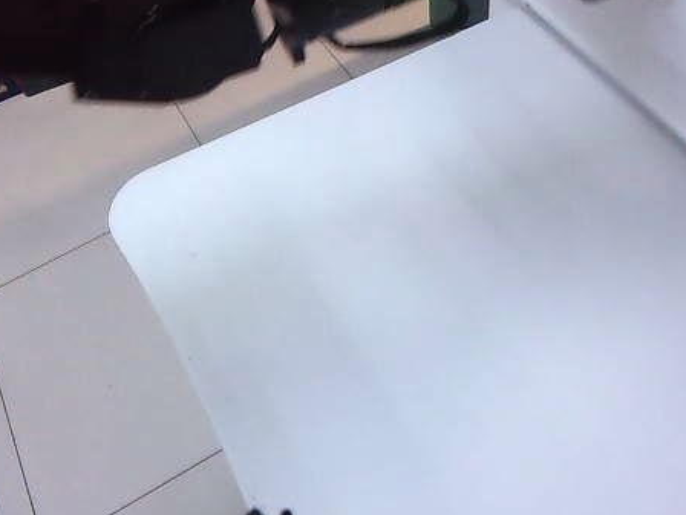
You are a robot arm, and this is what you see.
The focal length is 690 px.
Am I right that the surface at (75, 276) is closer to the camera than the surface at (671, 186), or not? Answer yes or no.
no

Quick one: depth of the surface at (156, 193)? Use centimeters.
approximately 61.1cm

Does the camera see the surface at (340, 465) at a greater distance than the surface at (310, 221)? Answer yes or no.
no

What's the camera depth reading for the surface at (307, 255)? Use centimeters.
approximately 55.8cm

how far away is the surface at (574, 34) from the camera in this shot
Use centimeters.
approximately 62.7cm

